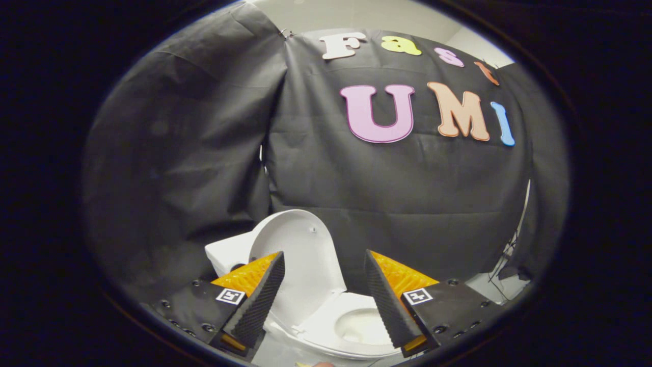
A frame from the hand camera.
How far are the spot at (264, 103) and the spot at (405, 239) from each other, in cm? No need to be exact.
roughly 88 centimetres
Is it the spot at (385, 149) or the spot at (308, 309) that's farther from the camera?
the spot at (385, 149)
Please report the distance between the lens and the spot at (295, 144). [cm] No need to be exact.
roughly 68 centimetres
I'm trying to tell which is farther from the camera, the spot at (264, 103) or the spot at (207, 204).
the spot at (264, 103)
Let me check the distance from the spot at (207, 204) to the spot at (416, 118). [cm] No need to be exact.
roughly 81 centimetres
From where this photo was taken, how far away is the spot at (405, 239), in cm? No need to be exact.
roughly 62 centimetres
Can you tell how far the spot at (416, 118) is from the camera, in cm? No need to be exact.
roughly 54 centimetres
